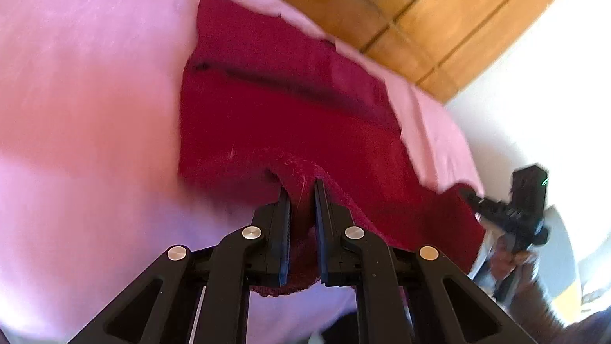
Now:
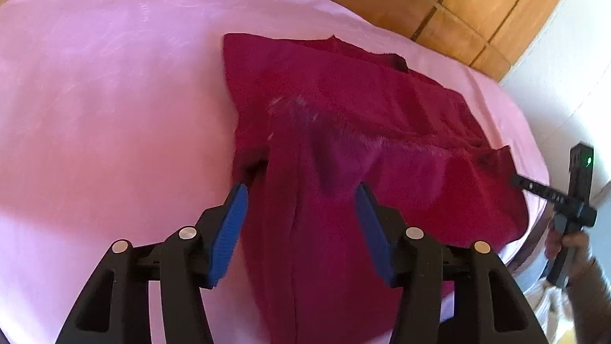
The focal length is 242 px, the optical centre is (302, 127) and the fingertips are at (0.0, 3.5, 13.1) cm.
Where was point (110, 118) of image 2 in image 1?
[82, 77]
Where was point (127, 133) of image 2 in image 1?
[94, 89]
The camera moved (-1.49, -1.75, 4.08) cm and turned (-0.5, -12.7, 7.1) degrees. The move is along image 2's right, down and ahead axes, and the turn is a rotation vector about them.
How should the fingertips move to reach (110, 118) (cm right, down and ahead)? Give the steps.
Same point in image 1: (82, 77)
Lens distortion: too large to triangulate
Depth ≈ 15.2 cm
Right of the camera ≈ -15.7 cm
Down from the camera ≈ -0.8 cm
From the fingertips = (right, down, depth) − fingertips = (-15.7, -0.8, 15.2) − (0.0, 3.5, 13.1) = (-15.7, -4.3, 2.1) cm
Between the fingers? no
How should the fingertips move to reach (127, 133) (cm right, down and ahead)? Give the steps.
Same point in image 1: (94, 89)
Lens distortion: too large to triangulate
Depth ≈ 15.3 cm
Right of the camera ≈ -13.6 cm
Down from the camera ≈ 0.4 cm
From the fingertips = (right, down, depth) − fingertips = (-13.6, 0.4, 15.3) − (0.0, 3.5, 13.1) = (-13.6, -3.1, 2.2) cm
Between the fingers? no
